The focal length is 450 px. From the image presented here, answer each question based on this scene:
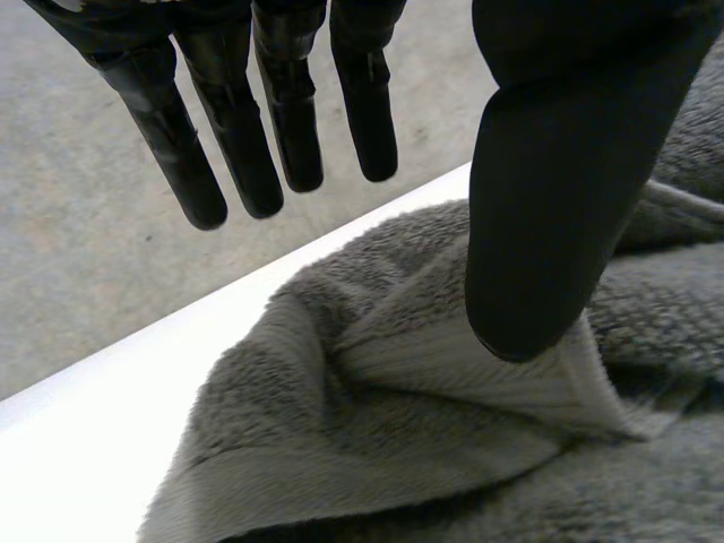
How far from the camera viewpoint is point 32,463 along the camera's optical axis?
371 mm

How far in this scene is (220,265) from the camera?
0.603m

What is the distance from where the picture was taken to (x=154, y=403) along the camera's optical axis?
393 mm

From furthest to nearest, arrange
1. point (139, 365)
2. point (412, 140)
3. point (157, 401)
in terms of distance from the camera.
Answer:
point (412, 140)
point (139, 365)
point (157, 401)

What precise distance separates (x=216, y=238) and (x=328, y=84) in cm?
26.8

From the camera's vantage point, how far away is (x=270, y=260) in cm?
62.7

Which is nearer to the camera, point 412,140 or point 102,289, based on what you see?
point 102,289

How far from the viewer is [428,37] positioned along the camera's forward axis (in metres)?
0.677

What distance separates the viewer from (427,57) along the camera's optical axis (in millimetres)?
680

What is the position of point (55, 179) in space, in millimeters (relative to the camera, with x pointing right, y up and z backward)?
(-361, 113, -518)

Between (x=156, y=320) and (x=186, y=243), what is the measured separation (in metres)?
0.108

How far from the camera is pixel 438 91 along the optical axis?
2.279 ft

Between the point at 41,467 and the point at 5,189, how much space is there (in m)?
0.325

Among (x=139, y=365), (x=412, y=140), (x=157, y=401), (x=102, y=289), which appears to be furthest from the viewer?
(x=412, y=140)

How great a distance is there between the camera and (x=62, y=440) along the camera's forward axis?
15.31 inches

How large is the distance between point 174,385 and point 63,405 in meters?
0.143

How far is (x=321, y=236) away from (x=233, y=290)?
0.150 meters

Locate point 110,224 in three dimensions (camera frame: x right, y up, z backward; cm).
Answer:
(-31.3, 6.3, -54.6)

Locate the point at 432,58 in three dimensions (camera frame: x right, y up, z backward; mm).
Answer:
(108, 336, -683)

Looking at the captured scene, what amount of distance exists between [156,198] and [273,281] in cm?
18.3

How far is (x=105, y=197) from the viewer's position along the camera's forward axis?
540 mm

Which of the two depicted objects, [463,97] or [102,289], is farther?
[463,97]

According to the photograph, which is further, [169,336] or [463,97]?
[463,97]
